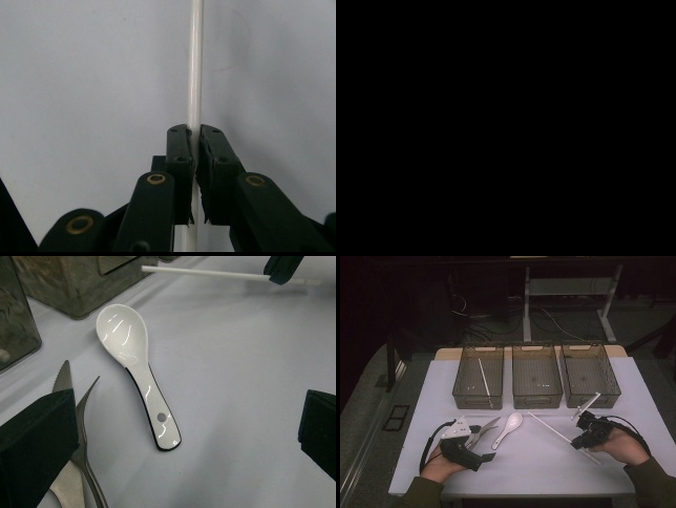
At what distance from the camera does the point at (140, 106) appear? approximately 0.141 metres
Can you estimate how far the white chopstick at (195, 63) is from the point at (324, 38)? approximately 0.086 metres
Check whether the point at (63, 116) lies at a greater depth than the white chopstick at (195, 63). yes
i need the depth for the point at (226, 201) approximately 0.072 metres
